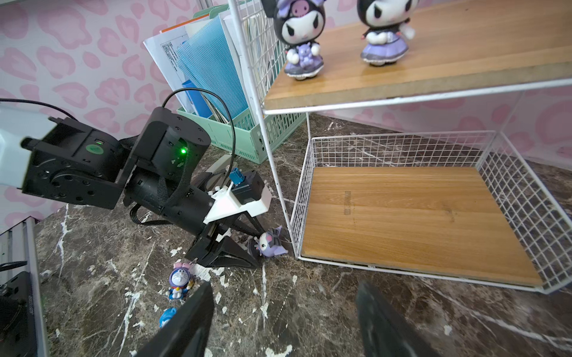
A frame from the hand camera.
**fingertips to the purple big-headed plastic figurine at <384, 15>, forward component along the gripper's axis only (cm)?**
9.1 centimetres

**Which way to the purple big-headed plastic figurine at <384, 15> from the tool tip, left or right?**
right

